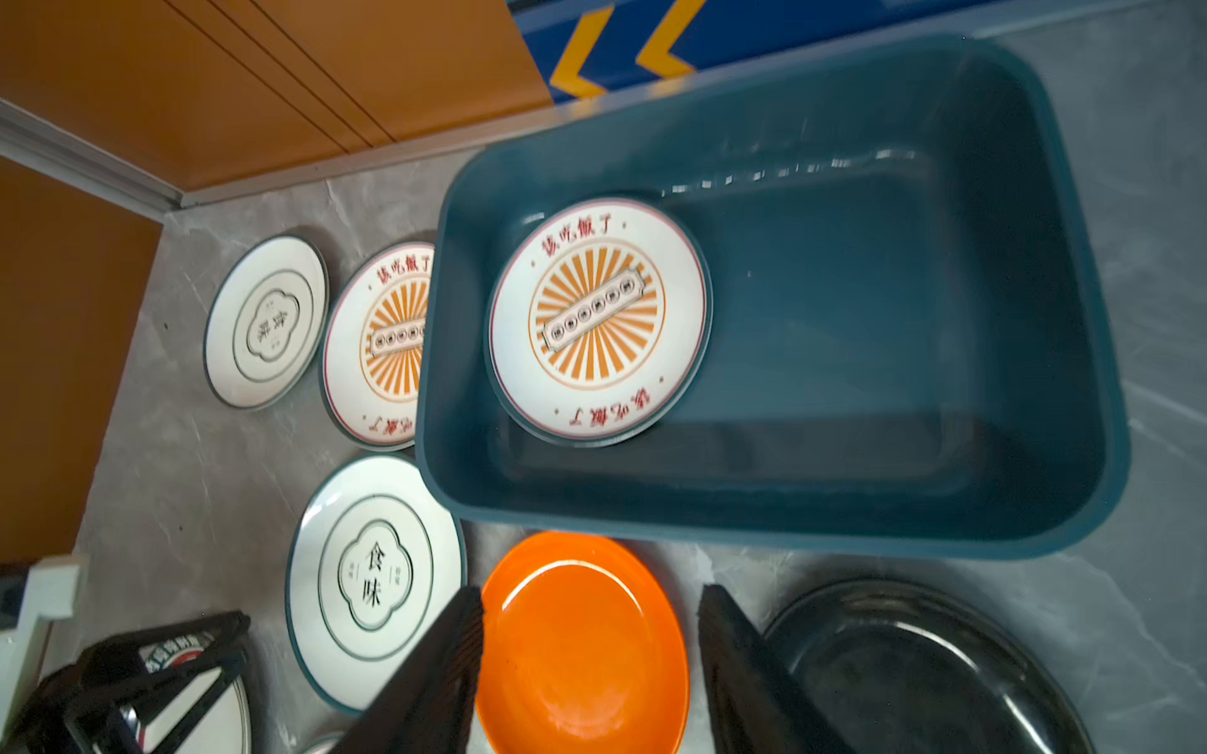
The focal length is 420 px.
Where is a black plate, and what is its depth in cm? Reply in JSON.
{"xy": [915, 677], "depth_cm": 22.3}
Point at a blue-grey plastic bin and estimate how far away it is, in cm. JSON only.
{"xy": [899, 412], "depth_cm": 25.3}
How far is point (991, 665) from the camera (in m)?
0.209
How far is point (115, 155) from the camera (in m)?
0.549
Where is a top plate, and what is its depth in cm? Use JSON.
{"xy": [270, 302], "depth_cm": 46.5}
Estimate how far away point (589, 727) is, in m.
0.273
